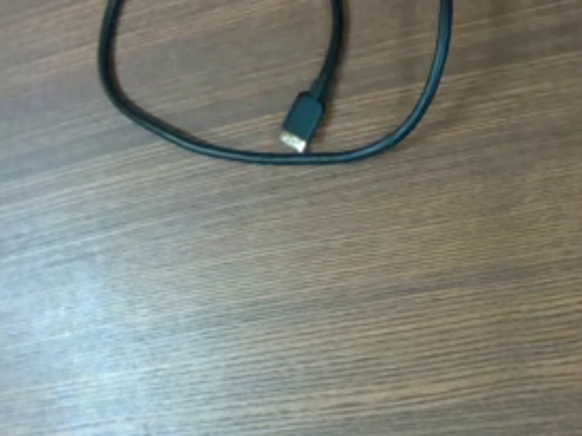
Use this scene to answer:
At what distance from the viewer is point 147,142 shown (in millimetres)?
373

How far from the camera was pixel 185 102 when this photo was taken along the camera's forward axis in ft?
1.215

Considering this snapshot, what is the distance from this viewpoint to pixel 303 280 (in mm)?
327

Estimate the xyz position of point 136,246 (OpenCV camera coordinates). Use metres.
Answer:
(-0.077, 0.015, 0.363)

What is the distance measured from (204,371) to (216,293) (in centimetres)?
3.8

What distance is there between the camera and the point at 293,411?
12.40 inches

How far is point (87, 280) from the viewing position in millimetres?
369

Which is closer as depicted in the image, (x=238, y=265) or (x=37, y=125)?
(x=238, y=265)

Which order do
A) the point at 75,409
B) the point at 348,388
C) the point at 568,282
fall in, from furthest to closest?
the point at 75,409, the point at 348,388, the point at 568,282

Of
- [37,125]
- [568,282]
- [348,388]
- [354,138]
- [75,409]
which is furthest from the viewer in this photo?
[37,125]

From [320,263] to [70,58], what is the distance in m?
0.187

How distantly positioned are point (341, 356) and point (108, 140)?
17.1cm

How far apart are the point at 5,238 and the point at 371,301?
0.678ft

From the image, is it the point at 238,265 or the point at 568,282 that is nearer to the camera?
the point at 568,282

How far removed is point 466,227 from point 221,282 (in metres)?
0.122

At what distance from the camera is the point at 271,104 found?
352 millimetres

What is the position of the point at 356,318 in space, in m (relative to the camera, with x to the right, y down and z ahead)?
(0.031, 0.047, 0.314)

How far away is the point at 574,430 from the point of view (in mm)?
270

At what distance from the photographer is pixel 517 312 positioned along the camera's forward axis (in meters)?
0.288

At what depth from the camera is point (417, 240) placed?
0.311m

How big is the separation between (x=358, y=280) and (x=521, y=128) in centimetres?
10.2

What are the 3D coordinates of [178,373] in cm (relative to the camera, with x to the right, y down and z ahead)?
(-5.3, 7.6, 34.0)
